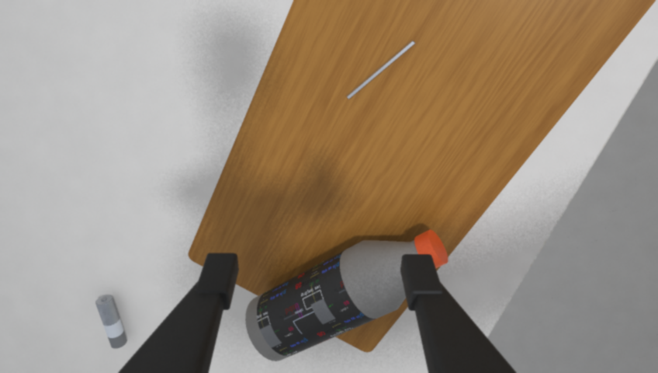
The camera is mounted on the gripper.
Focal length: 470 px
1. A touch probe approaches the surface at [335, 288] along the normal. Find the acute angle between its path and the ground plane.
51 degrees
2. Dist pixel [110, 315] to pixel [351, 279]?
31 centimetres
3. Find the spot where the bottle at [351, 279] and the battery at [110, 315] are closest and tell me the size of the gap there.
18 centimetres
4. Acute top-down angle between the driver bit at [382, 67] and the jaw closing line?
44 degrees
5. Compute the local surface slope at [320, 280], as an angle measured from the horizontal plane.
62 degrees
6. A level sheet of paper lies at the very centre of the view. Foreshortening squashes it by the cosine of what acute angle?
29 degrees
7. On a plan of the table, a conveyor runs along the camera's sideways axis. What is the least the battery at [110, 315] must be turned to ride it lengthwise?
86 degrees
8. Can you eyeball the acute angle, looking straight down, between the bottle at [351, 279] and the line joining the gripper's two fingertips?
39 degrees
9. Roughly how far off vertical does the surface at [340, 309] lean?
82 degrees
